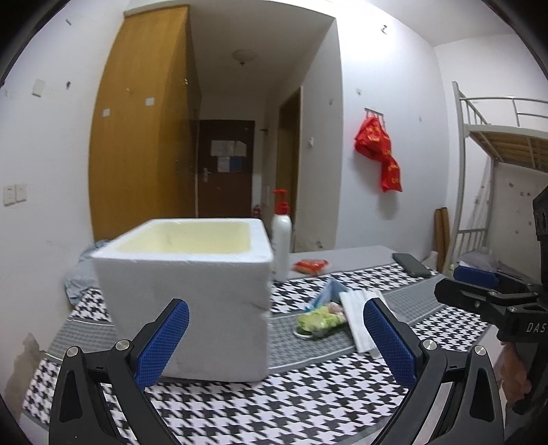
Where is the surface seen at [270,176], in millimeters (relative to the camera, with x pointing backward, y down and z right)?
(-3257, -984, -90)

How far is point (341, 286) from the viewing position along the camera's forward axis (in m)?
0.366

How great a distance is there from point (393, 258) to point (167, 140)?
5.366ft

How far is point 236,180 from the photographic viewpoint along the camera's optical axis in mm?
3785

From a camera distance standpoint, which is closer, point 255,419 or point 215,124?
point 255,419

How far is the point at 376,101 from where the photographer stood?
1.319m

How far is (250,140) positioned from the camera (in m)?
3.626

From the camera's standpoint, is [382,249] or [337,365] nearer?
[337,365]

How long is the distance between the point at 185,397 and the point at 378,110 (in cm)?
194.1

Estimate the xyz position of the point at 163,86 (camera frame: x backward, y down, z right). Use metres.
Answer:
(-1.002, -1.031, -0.765)

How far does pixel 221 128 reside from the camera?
3.422 meters

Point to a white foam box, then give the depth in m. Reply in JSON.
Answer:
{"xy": [192, 301], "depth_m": 0.166}

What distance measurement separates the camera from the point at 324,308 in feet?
1.050

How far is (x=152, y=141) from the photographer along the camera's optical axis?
1.109m

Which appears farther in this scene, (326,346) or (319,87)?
(319,87)

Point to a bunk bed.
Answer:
(497, 144)

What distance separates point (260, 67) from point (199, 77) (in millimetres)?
957

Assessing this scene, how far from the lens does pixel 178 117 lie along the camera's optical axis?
1.641 m

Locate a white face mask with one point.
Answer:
(360,315)

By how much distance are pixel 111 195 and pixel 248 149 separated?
2965mm
